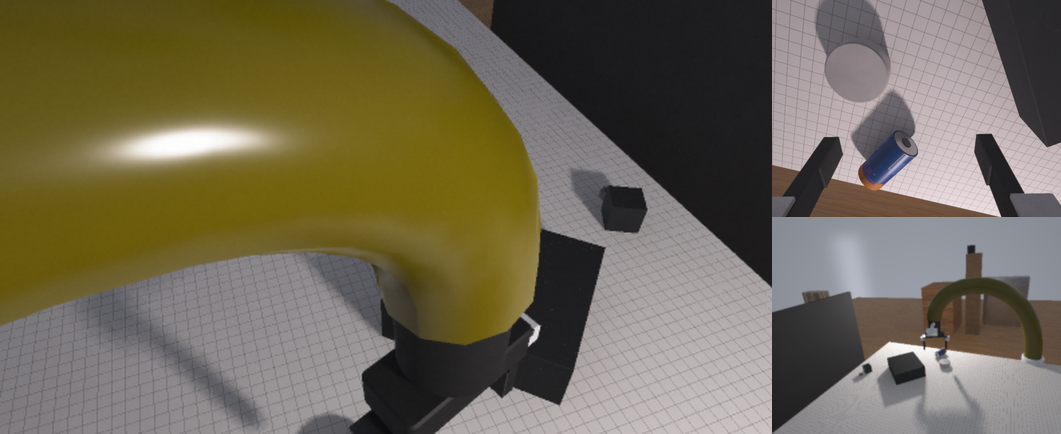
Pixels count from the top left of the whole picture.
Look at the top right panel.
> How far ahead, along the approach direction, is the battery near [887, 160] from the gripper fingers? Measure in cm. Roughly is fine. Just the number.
4
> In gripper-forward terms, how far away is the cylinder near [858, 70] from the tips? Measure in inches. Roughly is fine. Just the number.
2
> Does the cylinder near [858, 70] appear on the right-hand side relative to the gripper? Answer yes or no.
no
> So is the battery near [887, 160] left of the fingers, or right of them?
left
